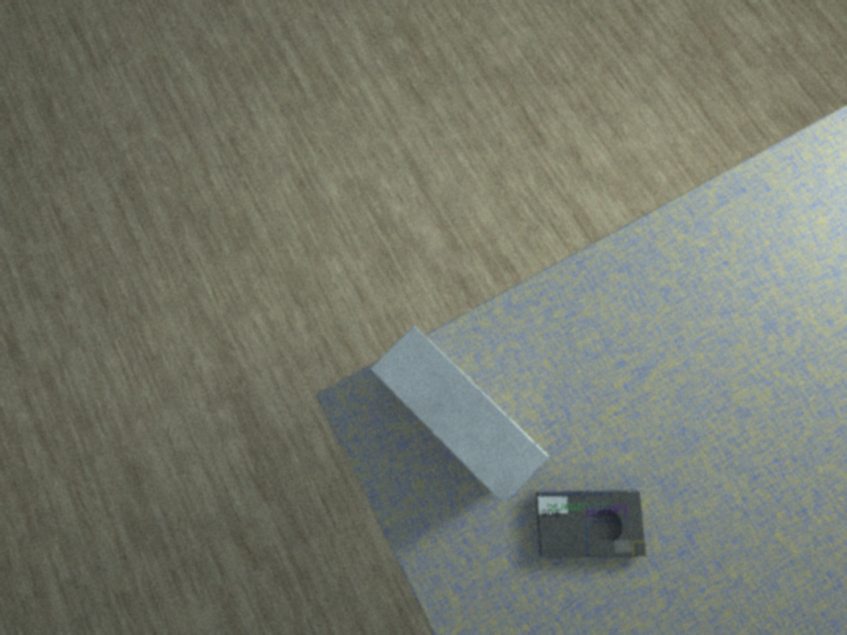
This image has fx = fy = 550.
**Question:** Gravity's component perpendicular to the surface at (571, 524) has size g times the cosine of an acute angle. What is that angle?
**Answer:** 0°.

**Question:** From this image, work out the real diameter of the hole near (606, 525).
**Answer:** 2.9 cm.

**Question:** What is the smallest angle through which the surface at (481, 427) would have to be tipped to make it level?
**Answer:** 0°.

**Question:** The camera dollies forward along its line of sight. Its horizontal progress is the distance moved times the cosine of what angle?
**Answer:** 78°.

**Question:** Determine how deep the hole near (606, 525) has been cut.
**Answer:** 0.6 cm.

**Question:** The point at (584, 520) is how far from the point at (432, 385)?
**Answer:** 20.1 cm.

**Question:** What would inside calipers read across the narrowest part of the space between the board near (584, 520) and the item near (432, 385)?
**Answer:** 2.6 cm.

